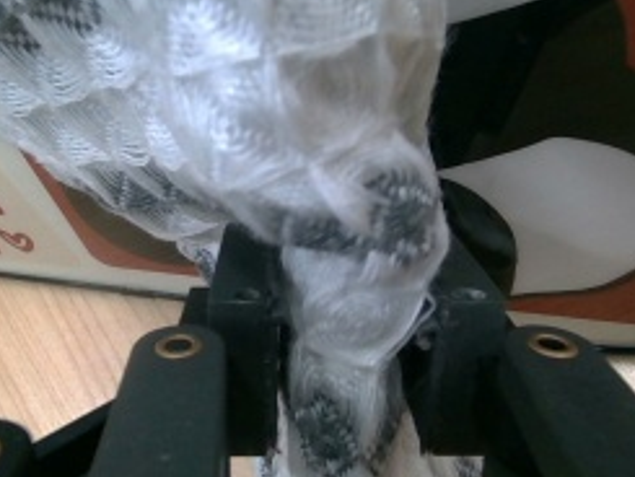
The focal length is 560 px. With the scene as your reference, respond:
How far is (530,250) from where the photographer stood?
114 mm

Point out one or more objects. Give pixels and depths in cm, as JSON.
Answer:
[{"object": "cloth", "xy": [348, 294], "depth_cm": 7.5}]

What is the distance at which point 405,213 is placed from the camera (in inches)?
2.78

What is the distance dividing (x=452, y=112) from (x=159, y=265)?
0.313 ft

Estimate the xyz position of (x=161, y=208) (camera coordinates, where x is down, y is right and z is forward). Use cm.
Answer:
(-0.5, -2.5, 8.9)

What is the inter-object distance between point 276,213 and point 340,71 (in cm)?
2.0

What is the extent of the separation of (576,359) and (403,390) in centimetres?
2.4

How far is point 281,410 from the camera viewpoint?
83mm

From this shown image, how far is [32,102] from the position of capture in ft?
0.25

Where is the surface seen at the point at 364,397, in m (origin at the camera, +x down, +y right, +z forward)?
(0.022, 0.006, 0.078)

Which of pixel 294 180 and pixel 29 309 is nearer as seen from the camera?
pixel 294 180

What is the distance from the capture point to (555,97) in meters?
0.08

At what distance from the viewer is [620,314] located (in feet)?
0.41

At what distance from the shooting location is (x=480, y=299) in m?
0.07

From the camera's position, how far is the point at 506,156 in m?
0.10

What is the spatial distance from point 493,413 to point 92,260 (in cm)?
12.8

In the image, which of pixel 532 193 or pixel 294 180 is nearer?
pixel 294 180

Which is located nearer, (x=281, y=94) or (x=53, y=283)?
(x=281, y=94)
